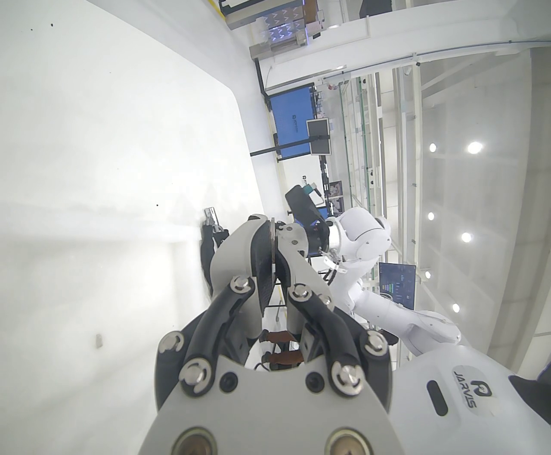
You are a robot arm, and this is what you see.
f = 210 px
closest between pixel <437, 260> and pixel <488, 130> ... pixel <488, 130>
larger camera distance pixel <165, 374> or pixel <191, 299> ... pixel <191, 299>
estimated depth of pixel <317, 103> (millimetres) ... 3803
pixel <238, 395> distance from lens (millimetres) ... 56
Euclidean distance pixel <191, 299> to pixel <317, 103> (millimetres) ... 4458
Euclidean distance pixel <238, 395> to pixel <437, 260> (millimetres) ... 5656
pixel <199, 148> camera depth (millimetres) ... 413
